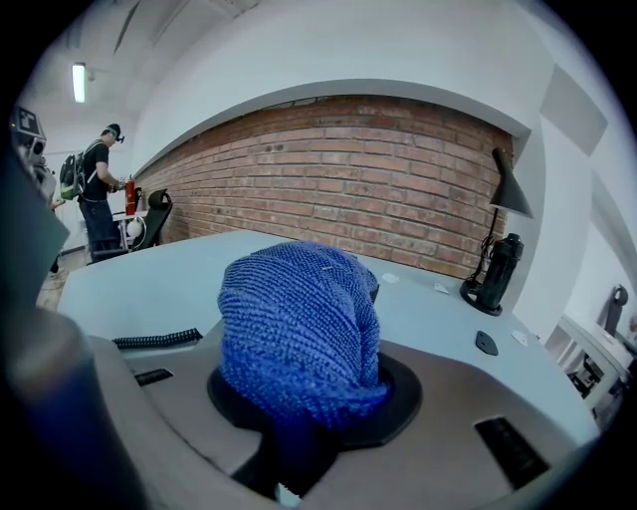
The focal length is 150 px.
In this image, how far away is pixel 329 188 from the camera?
60.5cm

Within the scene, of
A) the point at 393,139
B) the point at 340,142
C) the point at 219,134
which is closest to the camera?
the point at 393,139

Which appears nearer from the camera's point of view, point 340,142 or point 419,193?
point 419,193

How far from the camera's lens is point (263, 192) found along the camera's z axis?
727 millimetres

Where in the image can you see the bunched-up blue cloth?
[299, 334]

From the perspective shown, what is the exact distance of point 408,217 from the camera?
0.526m

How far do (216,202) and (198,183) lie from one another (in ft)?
1.032

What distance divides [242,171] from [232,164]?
11.5 centimetres

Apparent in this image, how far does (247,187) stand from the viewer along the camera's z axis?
2.484ft

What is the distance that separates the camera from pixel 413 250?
54.4cm

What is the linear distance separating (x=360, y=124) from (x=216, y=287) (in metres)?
0.746

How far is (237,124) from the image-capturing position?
695mm

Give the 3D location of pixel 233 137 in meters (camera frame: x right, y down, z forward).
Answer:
(-0.531, -0.716, 0.726)

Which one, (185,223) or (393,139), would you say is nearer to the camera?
(393,139)

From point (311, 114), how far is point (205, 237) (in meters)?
0.736

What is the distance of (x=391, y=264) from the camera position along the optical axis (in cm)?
54.8

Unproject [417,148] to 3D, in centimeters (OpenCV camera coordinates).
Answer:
(38.1, -40.2, 45.0)

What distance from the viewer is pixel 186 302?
8.03 inches
